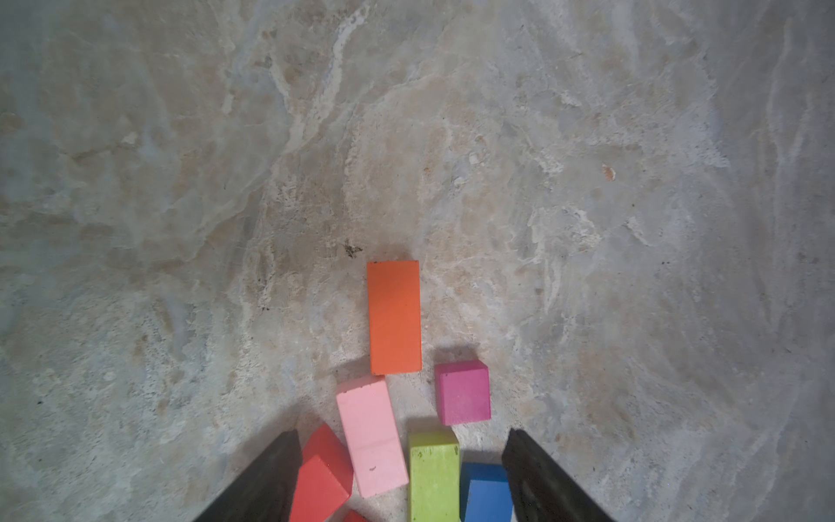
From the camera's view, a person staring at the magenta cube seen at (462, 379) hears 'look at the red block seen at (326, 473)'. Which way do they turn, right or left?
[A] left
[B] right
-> A
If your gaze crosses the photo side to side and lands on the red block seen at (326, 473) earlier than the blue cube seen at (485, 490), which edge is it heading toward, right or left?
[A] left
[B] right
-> B
